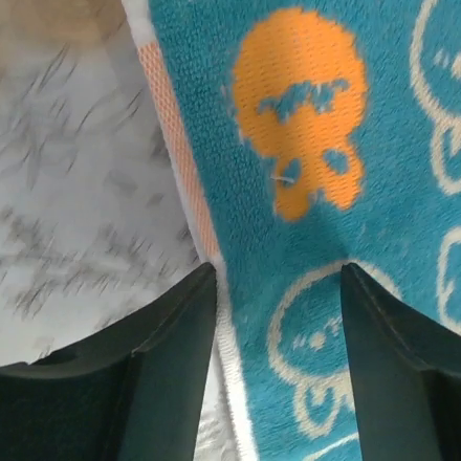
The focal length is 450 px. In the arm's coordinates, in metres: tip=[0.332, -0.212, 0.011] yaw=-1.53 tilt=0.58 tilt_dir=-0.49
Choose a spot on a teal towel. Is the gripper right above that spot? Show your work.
Teal towel: pixel (372, 72)
Going straight down, the gripper lands at: (277, 271)
Gap right in the picture ≈ 0.033 m
Gap up in the picture ≈ 0.062 m
Picture right, in the arm's axes = (cos(yaw), sin(yaw)) = (cos(-1.53), sin(-1.53)) = (0.041, -0.999)
Picture up, in the arm's axes = (-sin(yaw), cos(yaw)) = (0.999, 0.041)
Move = gap right × picture right + gap up × picture up = 0.033 × (0.041, -0.999) + 0.062 × (0.999, 0.041) = (0.063, -0.030) m
New position = tip + move = (0.332, -0.212) + (0.063, -0.030) = (0.395, -0.242) m
Distance to move = √(0.063² + (-0.030)²) = 0.070 m
Lined up (within 0.02 m)? 0.070 ≥ 0.02, so no
